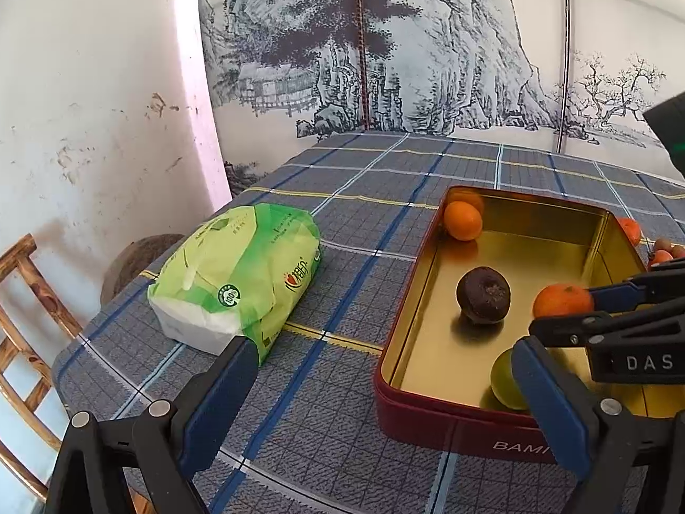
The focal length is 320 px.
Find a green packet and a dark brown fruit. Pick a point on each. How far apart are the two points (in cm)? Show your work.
Green packet: at (243, 271), depth ≈ 20.5 cm
Dark brown fruit: at (482, 290), depth ≈ 21.5 cm
Difference in the image plane ≈ 16.4 cm
Depth difference = 21.5 - 20.5 = 1.0 cm
Distance = √(difference in the image plane² + depth difference²) = √(16.4² + 1.0²) = 16.4 cm
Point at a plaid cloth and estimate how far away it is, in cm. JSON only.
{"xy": [307, 487], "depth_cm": 12.9}
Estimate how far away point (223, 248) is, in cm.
20.8
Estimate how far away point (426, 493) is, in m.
0.126
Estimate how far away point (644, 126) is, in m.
0.577
